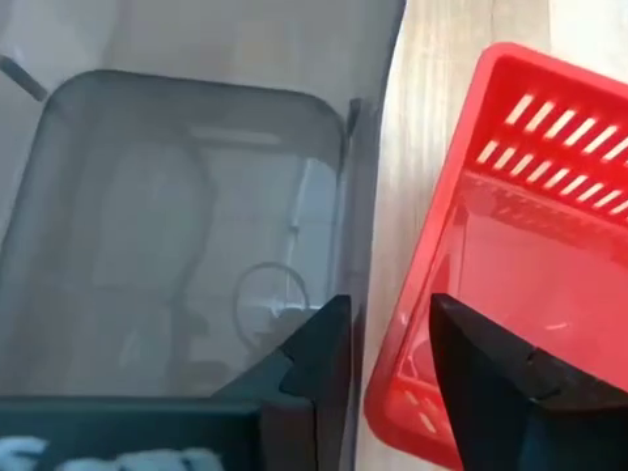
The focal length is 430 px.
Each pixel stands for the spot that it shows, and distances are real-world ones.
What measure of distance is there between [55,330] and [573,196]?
193mm

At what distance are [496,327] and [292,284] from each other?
8.8cm

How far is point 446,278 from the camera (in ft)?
0.50

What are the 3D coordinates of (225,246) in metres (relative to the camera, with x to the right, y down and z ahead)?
(-0.032, 0.004, 0.161)

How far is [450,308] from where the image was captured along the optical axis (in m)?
0.09

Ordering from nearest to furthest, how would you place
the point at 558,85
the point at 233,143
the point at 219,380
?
1. the point at 558,85
2. the point at 219,380
3. the point at 233,143

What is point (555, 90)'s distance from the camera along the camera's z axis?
11.1 cm

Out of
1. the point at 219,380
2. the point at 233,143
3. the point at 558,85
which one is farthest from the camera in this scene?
the point at 233,143

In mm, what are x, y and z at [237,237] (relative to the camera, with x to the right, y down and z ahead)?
(-28, 1, 162)

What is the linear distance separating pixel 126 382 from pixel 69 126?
101 millimetres

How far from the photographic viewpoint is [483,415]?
0.07 metres

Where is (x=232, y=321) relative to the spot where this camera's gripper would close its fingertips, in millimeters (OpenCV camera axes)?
(-49, 11, 46)

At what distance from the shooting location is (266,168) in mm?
168

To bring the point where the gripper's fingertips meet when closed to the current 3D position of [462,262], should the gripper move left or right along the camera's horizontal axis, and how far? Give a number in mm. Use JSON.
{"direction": "right", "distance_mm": 35}

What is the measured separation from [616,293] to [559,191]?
0.04 m

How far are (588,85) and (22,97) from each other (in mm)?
201

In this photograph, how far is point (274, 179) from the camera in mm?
167

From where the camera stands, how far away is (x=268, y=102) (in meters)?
0.18

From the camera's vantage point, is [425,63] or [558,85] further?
[425,63]

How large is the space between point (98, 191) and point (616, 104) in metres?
0.17

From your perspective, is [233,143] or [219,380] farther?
[233,143]

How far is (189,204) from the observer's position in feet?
0.54

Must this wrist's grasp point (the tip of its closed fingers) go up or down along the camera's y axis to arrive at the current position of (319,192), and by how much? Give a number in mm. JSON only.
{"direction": "up", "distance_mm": 36}

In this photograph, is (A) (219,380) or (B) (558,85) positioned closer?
(B) (558,85)

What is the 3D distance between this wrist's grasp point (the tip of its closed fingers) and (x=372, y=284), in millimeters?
49

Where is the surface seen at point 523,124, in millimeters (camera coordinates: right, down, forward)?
(65, -34, 126)

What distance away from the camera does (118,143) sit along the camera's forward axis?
17.2 centimetres
